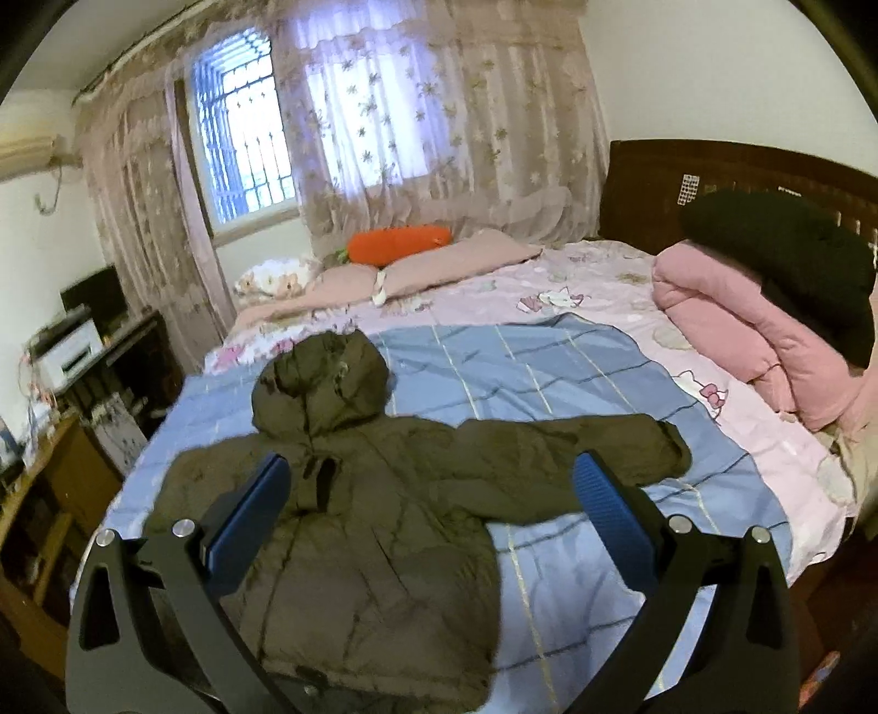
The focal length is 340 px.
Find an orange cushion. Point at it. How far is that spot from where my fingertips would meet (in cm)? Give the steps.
Where the fingertips would meet: at (436, 451), depth ≈ 12.9 cm
Orange cushion: at (401, 242), depth ≈ 149.9 cm
Forward = object depth - fingertip depth = 149.9 - 12.9 = 137.0 cm
Right of the fingertips ≈ -15.2 cm
Down from the fingertips ≈ -57.1 cm
Distance = sqrt(forward^2 + right^2 + down^2) = sqrt(137.0^2 + (-15.2)^2 + (-57.1)^2) = 149.2 cm
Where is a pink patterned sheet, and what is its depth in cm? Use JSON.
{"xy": [549, 280], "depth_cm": 114.1}
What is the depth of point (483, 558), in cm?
34.3
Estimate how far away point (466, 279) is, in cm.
131.1
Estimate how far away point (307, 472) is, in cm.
48.4
